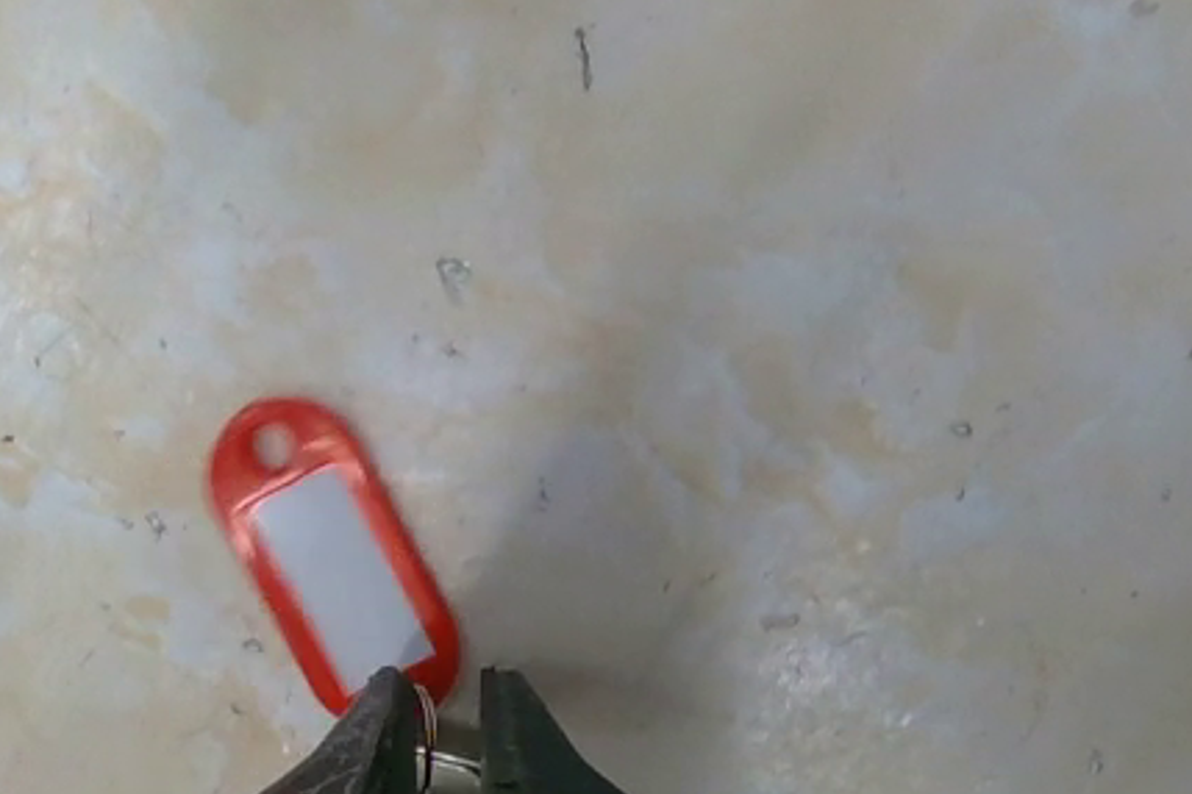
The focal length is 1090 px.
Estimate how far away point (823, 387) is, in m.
0.140
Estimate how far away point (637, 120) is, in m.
0.136
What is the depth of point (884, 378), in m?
0.138
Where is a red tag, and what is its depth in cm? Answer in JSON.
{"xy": [304, 509], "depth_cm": 15.2}
